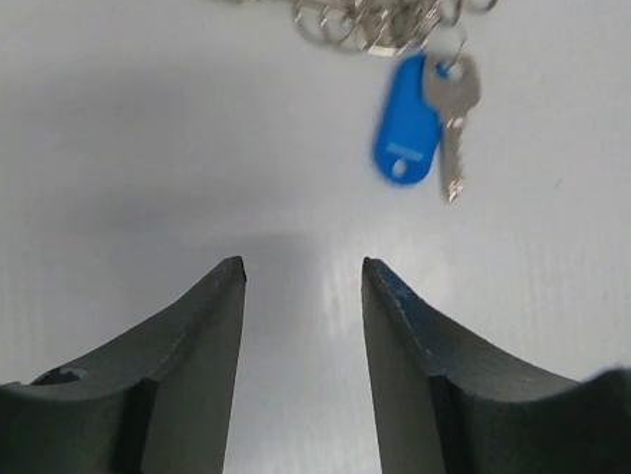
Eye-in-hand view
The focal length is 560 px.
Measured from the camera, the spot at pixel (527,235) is 20.7 centimetres away.
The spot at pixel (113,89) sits 18.1 centimetres from the camera.
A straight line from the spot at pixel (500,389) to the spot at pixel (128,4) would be 17.1 centimetres long.
